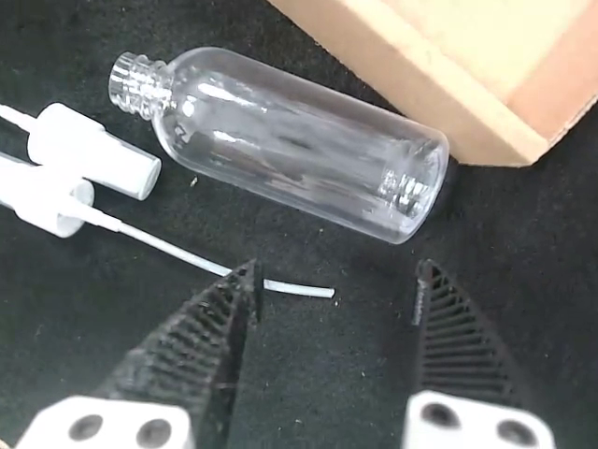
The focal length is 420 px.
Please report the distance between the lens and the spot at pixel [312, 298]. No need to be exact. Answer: 0.17 m
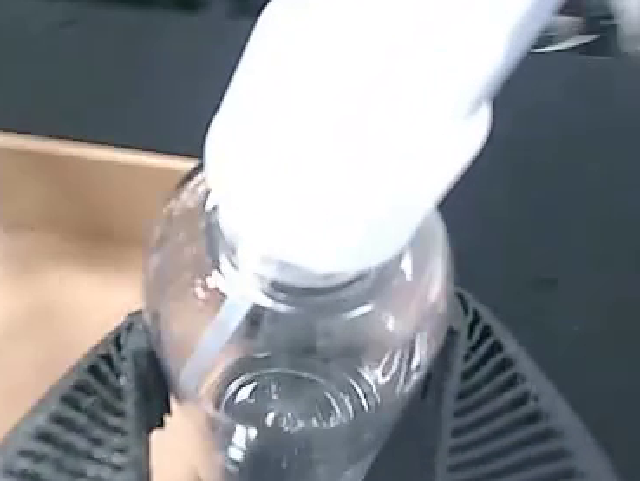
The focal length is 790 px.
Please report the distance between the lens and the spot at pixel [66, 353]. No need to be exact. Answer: 0.29 m
